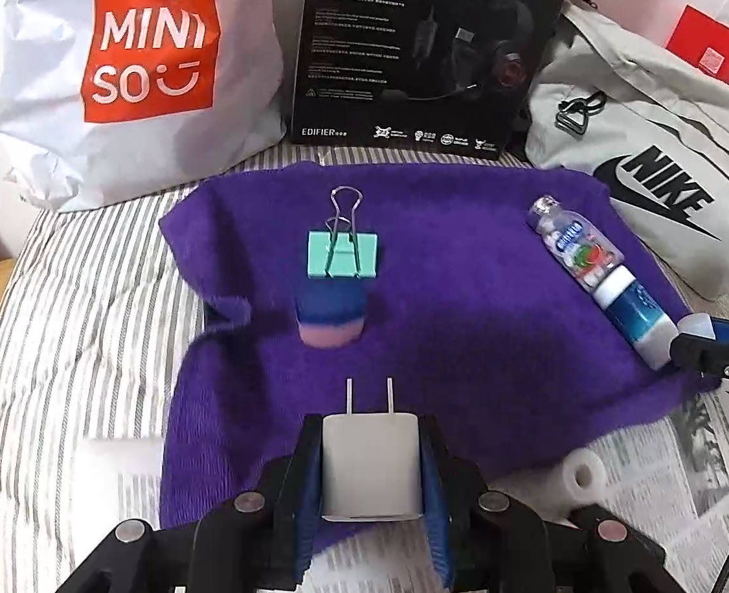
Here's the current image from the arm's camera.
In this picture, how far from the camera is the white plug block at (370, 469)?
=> 9.6 cm
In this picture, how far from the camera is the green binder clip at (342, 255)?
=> 23.9 cm
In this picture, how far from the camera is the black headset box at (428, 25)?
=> 25.8 cm
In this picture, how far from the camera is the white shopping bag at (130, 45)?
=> 16.4 cm
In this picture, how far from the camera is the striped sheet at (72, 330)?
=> 19.8 cm
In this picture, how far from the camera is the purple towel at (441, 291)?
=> 24.9 cm
